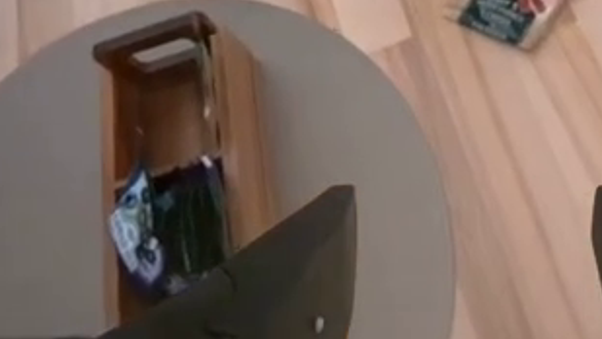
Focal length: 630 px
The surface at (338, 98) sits 0.391 m from the camera.
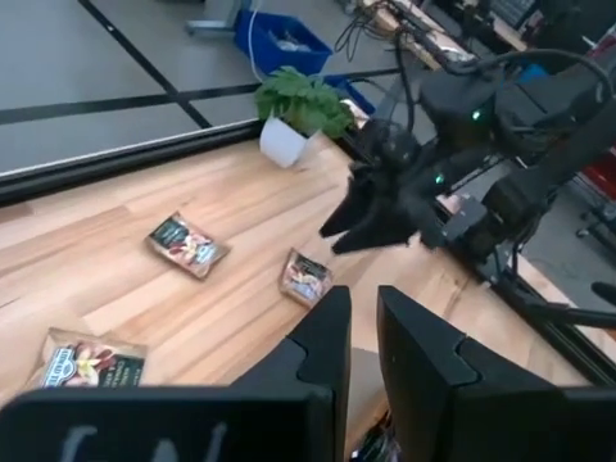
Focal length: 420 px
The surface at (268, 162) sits 0.628 m from the camera.
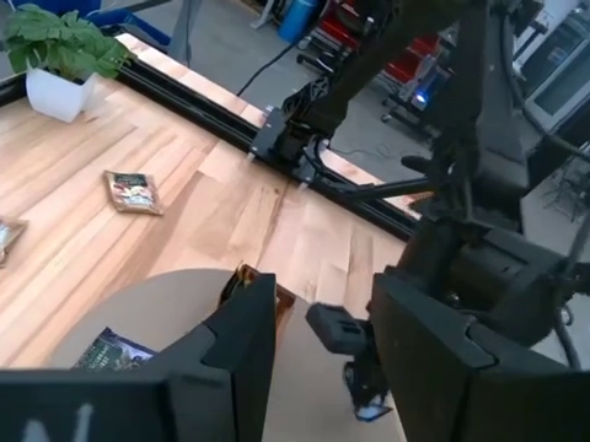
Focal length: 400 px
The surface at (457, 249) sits 0.319 m from the camera.
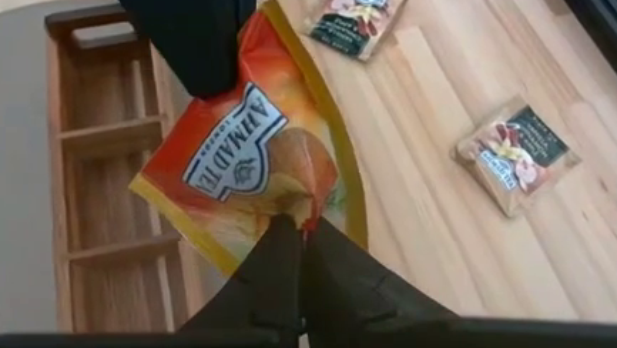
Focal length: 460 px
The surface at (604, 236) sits 0.345 m from the camera.
